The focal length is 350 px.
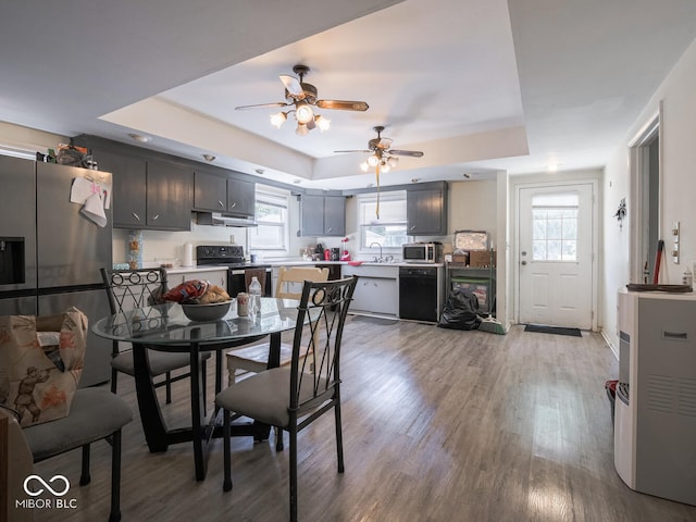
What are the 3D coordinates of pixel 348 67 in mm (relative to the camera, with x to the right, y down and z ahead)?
(4, -1535, 2766)

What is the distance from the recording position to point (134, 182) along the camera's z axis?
3680 millimetres

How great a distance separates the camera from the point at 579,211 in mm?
4820

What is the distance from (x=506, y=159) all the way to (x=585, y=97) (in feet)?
5.69

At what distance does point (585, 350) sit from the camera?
386 centimetres

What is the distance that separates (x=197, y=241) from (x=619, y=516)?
4677 millimetres

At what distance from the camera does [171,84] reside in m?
2.42

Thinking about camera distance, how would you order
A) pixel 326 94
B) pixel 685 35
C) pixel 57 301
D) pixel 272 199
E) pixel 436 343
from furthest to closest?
pixel 272 199 → pixel 436 343 → pixel 326 94 → pixel 57 301 → pixel 685 35

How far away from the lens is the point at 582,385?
9.50 feet

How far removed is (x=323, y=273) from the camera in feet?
9.20

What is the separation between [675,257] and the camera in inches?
84.4

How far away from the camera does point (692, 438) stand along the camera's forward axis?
1.57 meters

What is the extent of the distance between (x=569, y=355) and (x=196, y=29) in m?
4.30

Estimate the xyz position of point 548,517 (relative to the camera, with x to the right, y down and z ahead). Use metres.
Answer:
(0.86, 1.10, 1.49)

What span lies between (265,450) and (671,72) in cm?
332

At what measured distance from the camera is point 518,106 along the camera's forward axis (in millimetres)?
3445

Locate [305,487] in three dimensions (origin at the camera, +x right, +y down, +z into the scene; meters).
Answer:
(-0.21, 1.09, 1.67)

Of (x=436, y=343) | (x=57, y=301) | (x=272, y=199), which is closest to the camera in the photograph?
(x=57, y=301)

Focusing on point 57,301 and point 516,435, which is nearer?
point 516,435

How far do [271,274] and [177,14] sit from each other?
143 inches

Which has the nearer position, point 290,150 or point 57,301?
point 57,301

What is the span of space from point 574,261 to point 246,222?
4664 millimetres
